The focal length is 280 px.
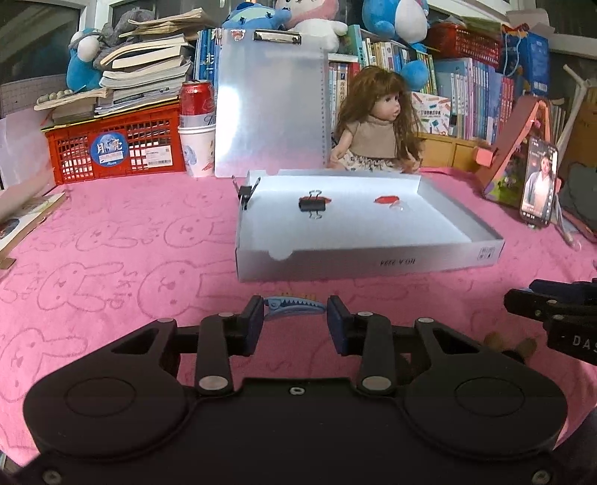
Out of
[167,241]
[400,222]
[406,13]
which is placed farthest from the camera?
[406,13]

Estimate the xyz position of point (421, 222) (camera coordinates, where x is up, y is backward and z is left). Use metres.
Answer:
(0.016, -0.362, -0.174)

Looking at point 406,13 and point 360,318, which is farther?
point 406,13

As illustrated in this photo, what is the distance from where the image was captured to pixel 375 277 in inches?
10.11

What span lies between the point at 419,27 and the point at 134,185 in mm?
767

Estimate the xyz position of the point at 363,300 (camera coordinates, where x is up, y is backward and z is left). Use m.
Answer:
(-0.057, -0.231, -0.057)

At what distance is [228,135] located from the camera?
48.1cm

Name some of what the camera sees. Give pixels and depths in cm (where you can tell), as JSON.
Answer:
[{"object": "blue shark-shaped hair clip", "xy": [293, 306]}, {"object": "clear suction cup", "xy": [389, 200]}, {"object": "phone", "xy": [539, 185]}, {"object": "doll", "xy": [376, 130], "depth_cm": 50.4}, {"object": "upright clipboard", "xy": [271, 108], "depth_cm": 49.6}, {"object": "black binder clip", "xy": [313, 203], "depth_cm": 36.9}]

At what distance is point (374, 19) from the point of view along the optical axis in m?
0.499

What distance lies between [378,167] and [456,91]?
12.54 inches

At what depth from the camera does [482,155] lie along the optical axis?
476 mm

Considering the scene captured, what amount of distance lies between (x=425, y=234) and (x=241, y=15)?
1.990 ft

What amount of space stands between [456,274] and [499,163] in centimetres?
34.7

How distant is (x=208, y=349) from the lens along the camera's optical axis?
0.074 m

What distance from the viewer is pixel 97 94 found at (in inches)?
15.64

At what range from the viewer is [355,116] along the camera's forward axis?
1.630 feet

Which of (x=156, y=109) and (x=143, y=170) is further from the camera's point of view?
(x=143, y=170)

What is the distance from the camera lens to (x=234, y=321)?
98mm
